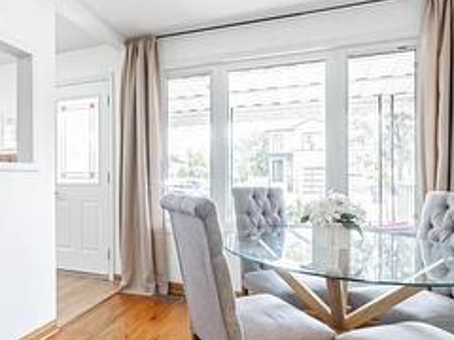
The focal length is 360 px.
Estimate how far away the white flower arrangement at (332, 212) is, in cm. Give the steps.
Edge pixels: (302, 210), (365, 217)
True span ≈ 32.6 cm
Span in the image = √((365 − 302)² + (217 − 210)²) = 63 px
Depth = focal length × true span ÷ span in the image = 360 × 32.6 ÷ 63 = 186.3 cm
